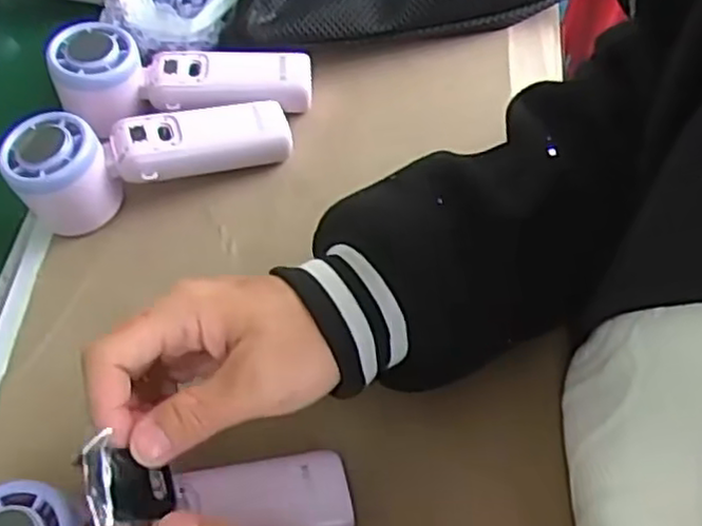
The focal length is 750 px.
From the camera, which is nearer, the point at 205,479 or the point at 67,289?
the point at 205,479

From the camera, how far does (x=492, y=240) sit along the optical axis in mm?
344

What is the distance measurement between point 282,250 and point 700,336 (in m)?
0.270

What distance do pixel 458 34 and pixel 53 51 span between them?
0.272 meters

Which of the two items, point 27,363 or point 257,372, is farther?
point 27,363

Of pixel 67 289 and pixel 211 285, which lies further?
pixel 67 289

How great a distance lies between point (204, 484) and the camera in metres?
0.335

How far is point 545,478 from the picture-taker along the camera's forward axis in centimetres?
35.3

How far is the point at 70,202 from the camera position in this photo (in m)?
0.434

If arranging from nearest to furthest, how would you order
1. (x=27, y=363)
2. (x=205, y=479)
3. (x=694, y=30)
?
(x=694, y=30), (x=205, y=479), (x=27, y=363)

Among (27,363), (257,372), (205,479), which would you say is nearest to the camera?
(257,372)

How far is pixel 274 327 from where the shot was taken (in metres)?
0.307

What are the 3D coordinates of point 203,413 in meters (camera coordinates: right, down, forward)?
(-0.059, 0.061, 0.301)

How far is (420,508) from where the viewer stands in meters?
0.359

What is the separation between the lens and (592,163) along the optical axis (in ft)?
1.140

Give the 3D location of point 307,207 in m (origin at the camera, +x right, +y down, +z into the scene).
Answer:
(-0.027, -0.035, 0.467)

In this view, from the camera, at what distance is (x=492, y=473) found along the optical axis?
35.9 cm

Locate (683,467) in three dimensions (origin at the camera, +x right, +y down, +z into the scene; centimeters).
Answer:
(10.9, 6.7, 24.5)

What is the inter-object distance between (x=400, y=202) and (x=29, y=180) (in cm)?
21.6

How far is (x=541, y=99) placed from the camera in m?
0.401

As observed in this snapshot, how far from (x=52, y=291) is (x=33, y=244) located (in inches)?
1.57

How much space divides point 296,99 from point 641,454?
31.9cm
